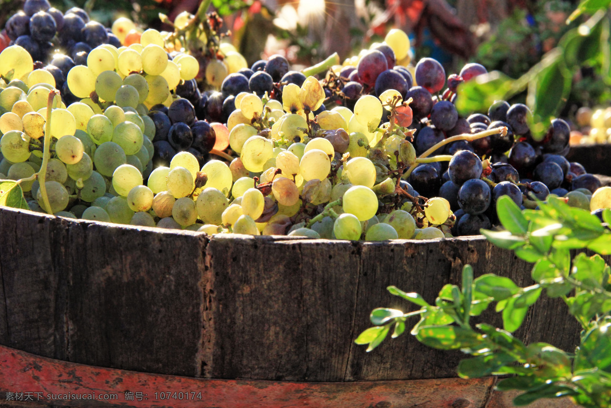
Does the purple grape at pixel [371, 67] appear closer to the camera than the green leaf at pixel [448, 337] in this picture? No
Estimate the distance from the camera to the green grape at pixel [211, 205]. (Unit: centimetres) 34.4
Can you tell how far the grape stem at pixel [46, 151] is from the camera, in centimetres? 34.8
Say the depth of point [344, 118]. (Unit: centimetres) 39.0
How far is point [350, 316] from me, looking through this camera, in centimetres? 31.4
